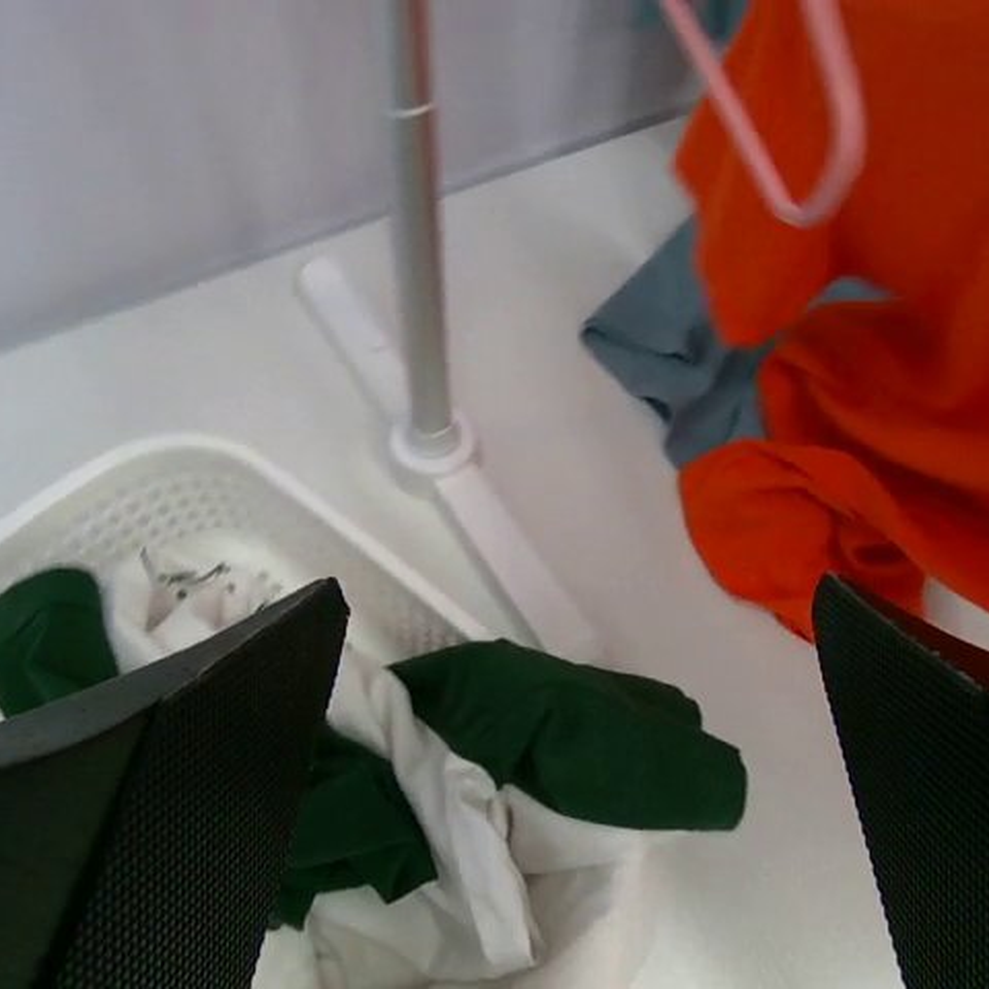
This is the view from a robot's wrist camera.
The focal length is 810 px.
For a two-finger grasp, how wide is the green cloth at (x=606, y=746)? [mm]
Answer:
61mm.
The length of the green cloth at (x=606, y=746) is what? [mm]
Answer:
167mm.
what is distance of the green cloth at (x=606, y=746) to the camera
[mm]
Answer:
334mm.
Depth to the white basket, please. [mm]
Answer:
446mm.
